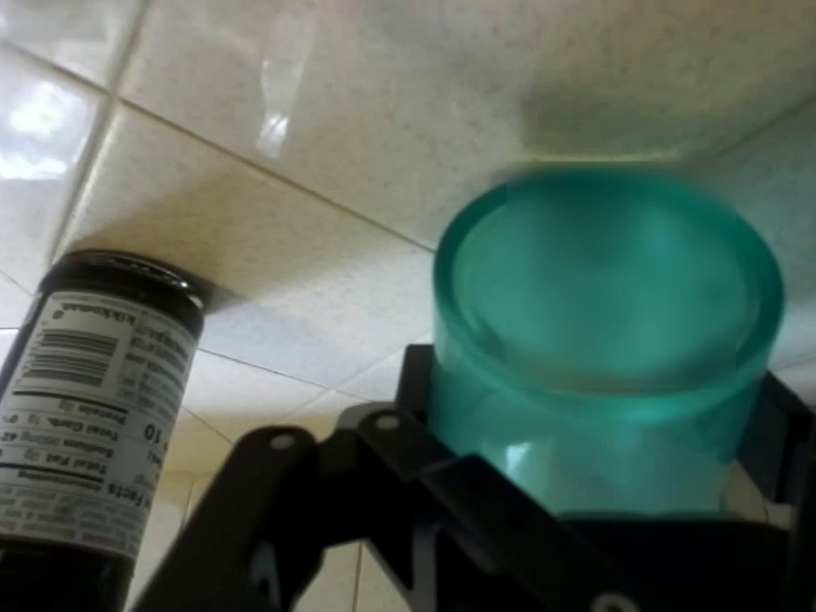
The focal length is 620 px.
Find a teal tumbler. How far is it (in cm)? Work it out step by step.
Location: (610, 286)
Opposite edges: (436, 335), (770, 347)
Size in the image = sqrt((770 - 436)**2 + (347 - 335)**2) = 334 px
Real size ~ 6.4 cm
Distance = focal length * real size / size in the image = 620 * 6.4 / 334 = 11.9 cm
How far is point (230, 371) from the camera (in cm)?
24.5
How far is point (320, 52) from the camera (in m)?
0.119
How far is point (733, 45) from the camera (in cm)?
11.6
